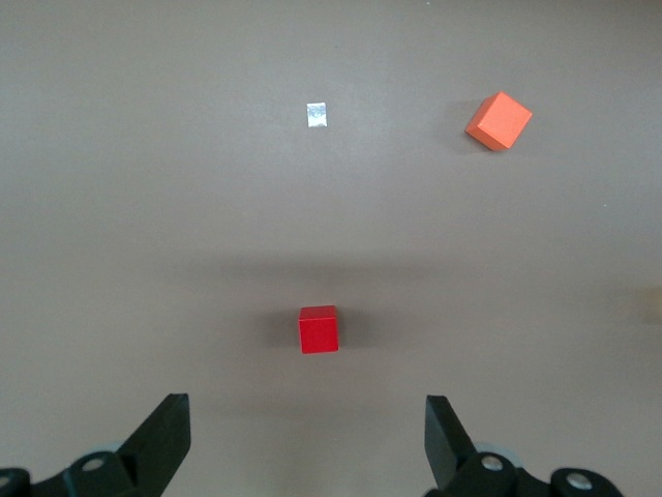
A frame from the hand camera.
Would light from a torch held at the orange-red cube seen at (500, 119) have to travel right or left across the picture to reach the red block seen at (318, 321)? Left.
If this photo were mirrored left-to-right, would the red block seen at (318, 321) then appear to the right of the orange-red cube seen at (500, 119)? Yes.
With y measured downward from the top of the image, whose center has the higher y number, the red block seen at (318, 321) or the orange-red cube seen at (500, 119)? The red block.
